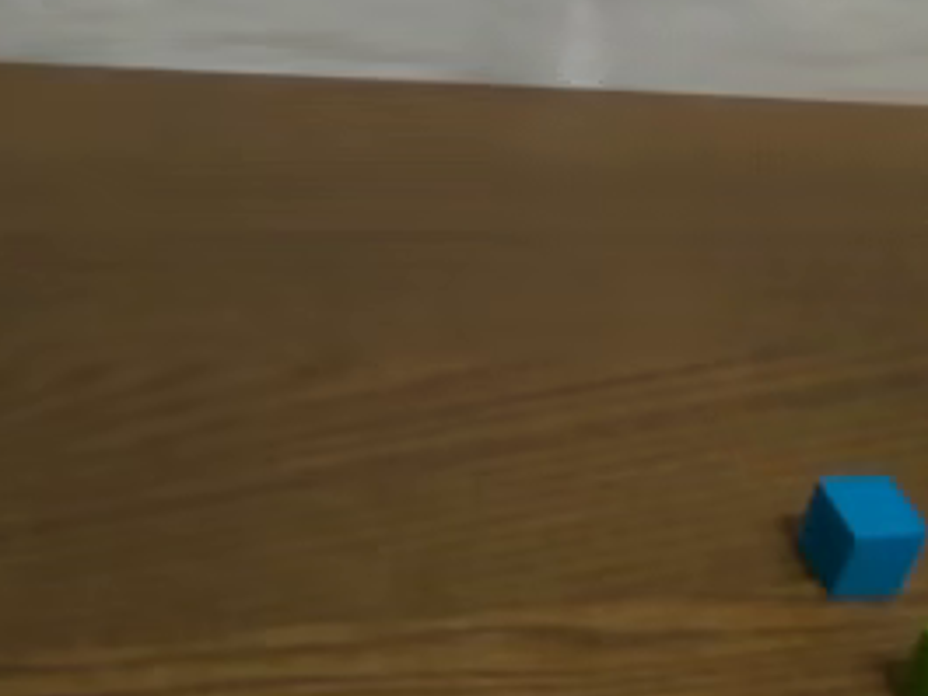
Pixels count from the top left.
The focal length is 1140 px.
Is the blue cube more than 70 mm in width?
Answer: No.
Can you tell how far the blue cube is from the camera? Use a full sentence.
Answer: From the viewpoint of this photo, the blue cube is 346 mm away.
